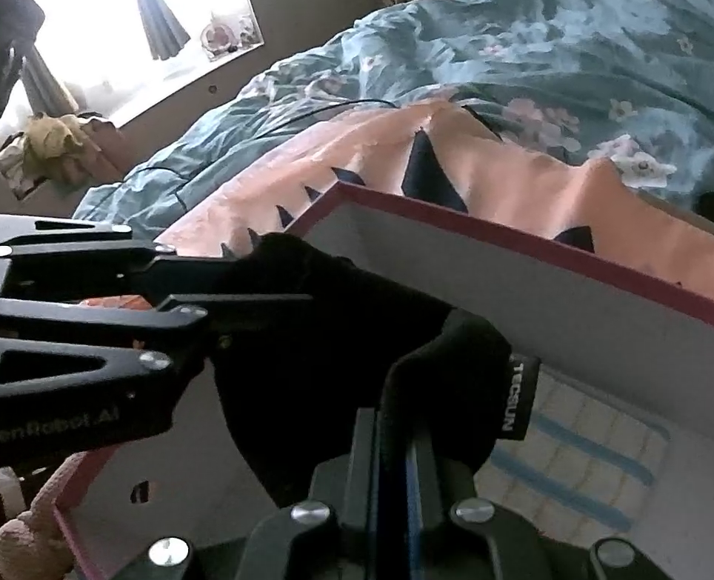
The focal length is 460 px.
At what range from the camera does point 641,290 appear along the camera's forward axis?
157 mm

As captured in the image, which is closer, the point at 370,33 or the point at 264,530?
the point at 264,530

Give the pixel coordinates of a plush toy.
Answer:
[16, 548]

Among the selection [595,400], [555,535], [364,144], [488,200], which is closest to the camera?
[555,535]

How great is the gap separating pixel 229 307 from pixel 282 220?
0.979 ft

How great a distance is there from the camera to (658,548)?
0.509 ft

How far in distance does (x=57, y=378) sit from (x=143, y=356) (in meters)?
0.020

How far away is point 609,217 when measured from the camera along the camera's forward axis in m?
0.296

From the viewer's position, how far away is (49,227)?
14.3 centimetres

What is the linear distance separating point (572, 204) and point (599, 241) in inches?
1.51

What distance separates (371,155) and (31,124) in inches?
76.71

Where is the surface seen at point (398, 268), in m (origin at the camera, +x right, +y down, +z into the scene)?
(0.024, -0.013, 0.265)

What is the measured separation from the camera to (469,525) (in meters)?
0.066

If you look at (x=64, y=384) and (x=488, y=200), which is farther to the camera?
(x=488, y=200)

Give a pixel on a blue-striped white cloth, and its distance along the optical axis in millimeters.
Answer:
(586, 459), 191 millimeters

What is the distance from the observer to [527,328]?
22.4 cm

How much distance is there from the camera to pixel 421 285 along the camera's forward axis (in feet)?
0.859

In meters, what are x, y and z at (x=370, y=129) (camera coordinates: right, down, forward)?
(0.013, -0.170, 0.462)

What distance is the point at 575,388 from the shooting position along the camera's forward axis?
0.220 metres
